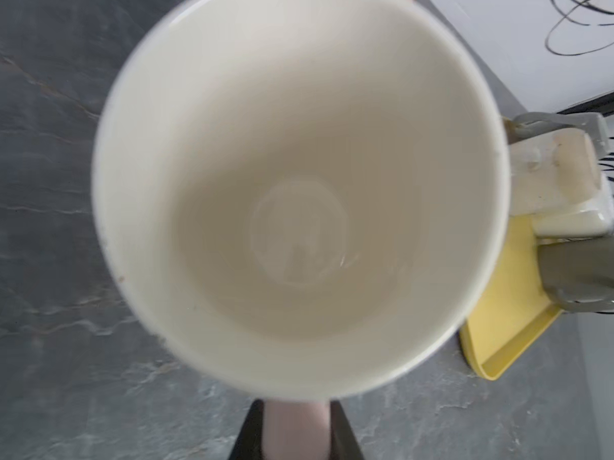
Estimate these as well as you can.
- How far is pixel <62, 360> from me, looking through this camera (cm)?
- Approximately 12.4 centimetres
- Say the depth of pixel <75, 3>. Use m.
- Approximately 0.145 metres
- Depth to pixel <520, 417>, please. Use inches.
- Approximately 15.3 inches
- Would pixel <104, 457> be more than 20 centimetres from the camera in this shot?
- No
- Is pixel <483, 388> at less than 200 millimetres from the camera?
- No
